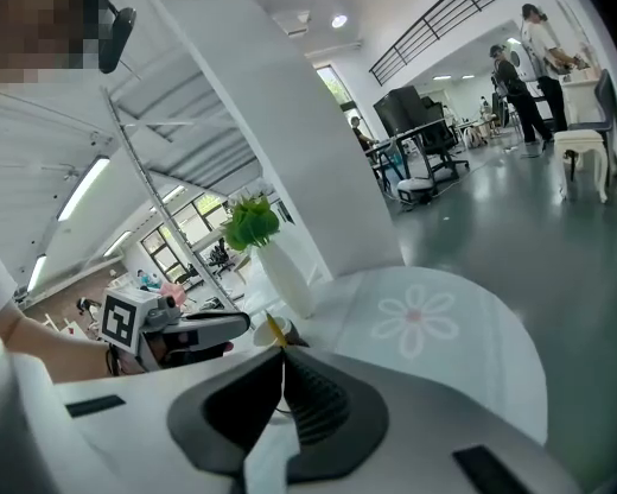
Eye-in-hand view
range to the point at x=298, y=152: 17.2 in
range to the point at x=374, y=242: 21.5 in
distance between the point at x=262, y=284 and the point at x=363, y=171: 35.1 in
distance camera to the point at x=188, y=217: 148.7 in
